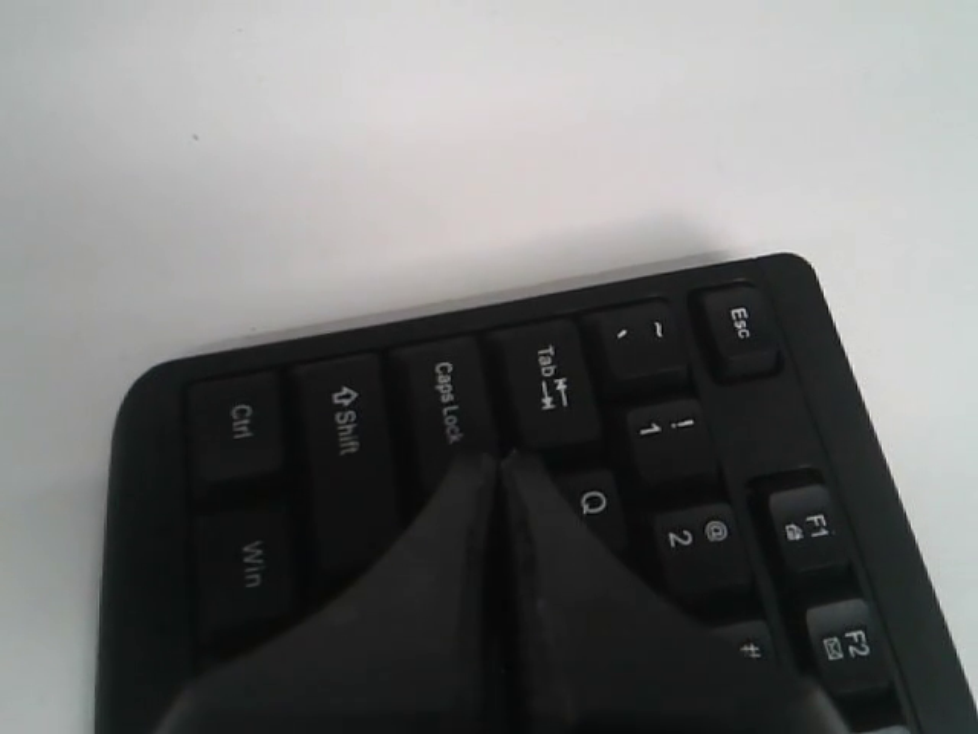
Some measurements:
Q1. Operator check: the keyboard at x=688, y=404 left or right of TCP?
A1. Right.

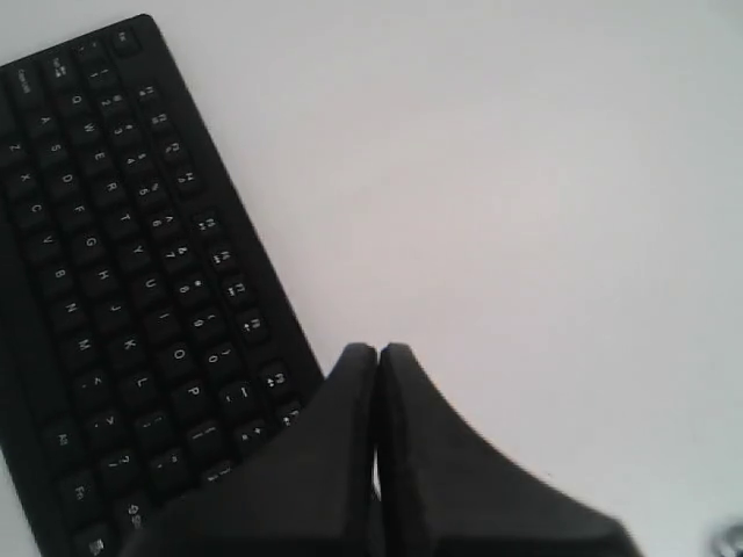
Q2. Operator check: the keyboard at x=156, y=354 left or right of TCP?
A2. Left.

